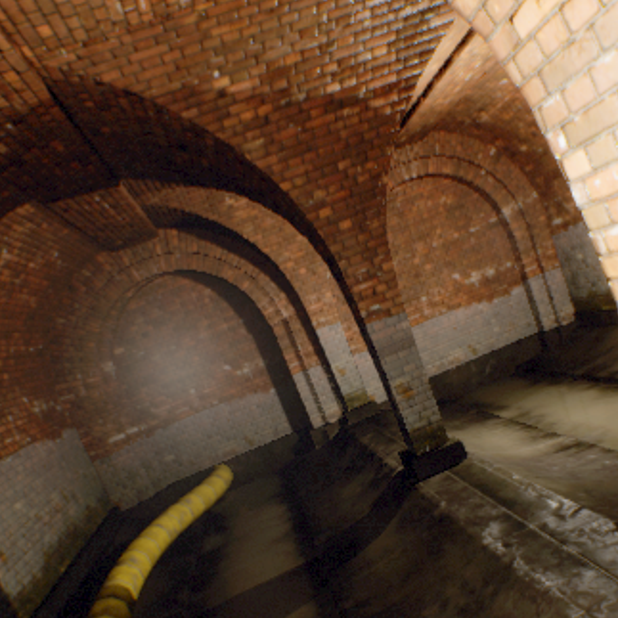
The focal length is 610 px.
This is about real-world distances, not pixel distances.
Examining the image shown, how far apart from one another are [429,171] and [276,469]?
6368 millimetres

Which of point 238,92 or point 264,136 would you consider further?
point 264,136

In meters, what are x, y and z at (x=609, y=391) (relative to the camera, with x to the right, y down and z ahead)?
(4.42, 1.21, 8.57)

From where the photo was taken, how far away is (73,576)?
769 centimetres

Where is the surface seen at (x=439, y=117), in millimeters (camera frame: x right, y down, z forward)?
(2146, -2967, 10462)

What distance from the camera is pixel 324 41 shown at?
5546 mm

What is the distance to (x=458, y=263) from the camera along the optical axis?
40.1 ft

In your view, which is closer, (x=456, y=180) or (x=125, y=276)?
(x=125, y=276)

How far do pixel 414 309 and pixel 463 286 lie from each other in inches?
43.9

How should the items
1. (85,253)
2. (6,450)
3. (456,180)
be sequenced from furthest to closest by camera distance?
(456,180), (85,253), (6,450)

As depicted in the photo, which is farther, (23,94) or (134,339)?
(134,339)

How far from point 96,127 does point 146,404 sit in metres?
6.75

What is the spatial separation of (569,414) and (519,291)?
448cm

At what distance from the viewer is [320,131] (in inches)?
241

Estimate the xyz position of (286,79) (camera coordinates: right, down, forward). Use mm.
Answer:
(-157, -1867, 5685)

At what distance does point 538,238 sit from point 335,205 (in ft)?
22.5

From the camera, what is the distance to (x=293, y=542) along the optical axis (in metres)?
7.56

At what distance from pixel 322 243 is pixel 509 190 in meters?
6.55

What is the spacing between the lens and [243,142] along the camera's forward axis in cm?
596

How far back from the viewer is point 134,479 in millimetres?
11080

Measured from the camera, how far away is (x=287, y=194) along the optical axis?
250 inches

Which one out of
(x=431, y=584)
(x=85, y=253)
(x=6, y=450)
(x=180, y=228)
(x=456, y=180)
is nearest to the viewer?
(x=431, y=584)

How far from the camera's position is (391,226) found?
12.1 meters
